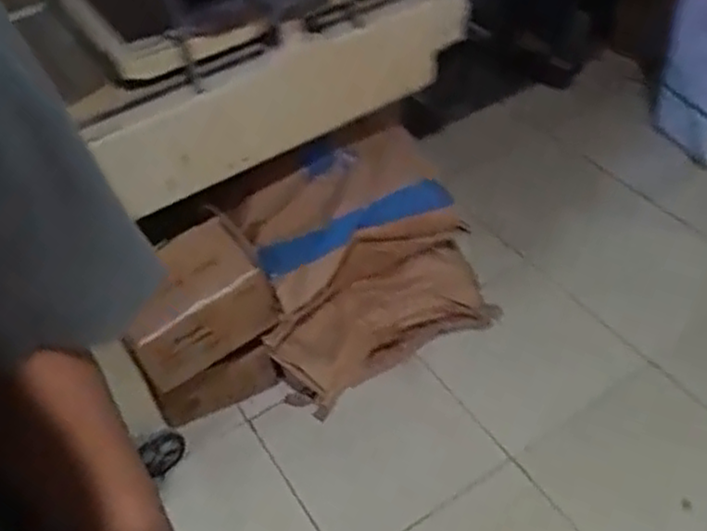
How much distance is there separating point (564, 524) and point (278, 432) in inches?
24.27

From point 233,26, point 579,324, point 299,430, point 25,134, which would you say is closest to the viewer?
point 25,134

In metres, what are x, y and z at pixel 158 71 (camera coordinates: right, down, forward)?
(-0.302, -0.301, 1.161)

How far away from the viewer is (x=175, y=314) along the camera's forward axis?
1.28 m

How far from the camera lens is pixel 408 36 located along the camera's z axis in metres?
1.27

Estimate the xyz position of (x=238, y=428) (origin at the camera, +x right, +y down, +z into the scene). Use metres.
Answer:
(-0.251, 0.356, 1.625)

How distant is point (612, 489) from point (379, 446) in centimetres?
49.6

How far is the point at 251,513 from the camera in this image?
1.53 m

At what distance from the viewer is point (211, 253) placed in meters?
1.29

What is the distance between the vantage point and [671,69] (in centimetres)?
234.0

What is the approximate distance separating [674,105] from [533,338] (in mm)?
1024

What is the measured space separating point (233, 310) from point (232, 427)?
34.0cm

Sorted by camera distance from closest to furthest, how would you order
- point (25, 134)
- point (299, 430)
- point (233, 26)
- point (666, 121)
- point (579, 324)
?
1. point (25, 134)
2. point (233, 26)
3. point (299, 430)
4. point (579, 324)
5. point (666, 121)

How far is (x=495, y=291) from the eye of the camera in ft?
6.30

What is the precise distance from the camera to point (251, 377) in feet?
5.56

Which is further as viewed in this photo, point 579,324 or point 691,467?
point 579,324

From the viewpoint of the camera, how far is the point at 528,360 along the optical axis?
73.04 inches

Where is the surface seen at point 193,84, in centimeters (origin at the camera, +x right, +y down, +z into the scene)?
(-24.8, -27.9, 115.2)

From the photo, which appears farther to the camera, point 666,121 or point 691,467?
point 666,121

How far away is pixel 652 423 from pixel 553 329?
346mm

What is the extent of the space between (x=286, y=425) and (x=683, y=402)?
0.86 meters

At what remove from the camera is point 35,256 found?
1.083 feet
